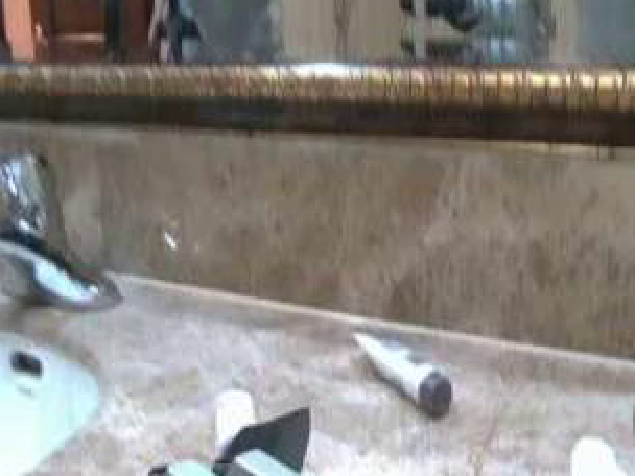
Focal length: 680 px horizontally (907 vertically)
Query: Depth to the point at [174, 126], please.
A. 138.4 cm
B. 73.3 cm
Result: B
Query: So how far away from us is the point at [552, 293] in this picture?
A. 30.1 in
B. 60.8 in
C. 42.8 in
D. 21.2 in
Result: D
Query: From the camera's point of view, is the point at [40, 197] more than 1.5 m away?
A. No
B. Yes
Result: A
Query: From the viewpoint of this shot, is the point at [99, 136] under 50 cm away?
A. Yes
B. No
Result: B
